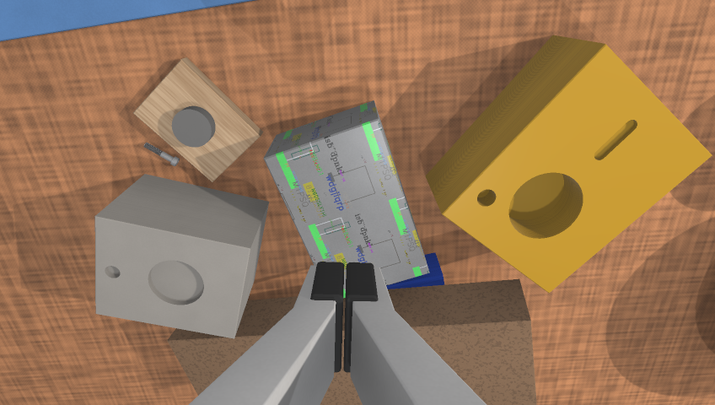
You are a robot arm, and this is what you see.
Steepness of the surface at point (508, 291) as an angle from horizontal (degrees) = 90
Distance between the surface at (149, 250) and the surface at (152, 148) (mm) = 73
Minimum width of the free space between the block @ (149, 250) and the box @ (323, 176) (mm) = 25
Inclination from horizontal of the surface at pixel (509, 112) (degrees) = 90
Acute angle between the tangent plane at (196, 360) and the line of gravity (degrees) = 79
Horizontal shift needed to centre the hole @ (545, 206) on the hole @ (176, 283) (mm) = 221
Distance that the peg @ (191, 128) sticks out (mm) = 9
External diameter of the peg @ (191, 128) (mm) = 24
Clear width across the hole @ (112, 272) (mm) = 9
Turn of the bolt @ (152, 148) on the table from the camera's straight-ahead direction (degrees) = 53
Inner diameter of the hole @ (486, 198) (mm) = 11
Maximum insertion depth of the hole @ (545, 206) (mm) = 23
